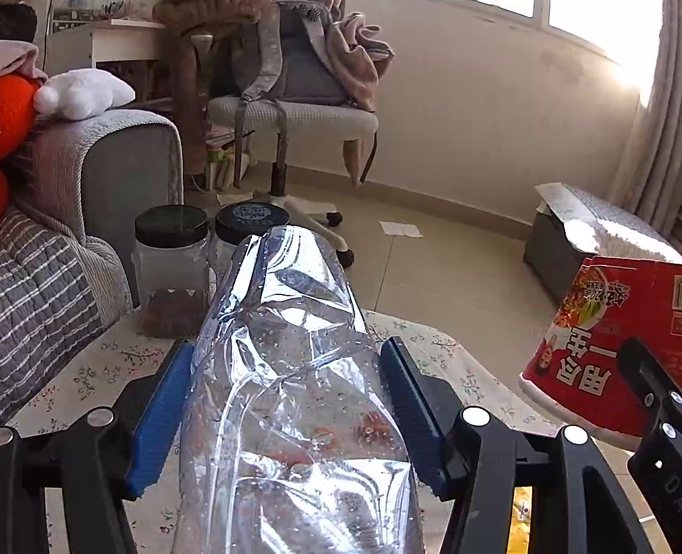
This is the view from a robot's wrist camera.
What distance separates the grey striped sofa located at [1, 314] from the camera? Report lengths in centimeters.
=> 25.8 cm
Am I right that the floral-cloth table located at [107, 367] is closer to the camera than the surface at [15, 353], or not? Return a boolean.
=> false
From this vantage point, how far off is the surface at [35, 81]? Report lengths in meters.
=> 0.325 m
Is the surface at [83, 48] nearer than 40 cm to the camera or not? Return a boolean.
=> false
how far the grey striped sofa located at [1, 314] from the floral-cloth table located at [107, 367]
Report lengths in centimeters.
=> 15.0 cm
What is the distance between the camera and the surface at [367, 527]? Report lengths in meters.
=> 0.066 m
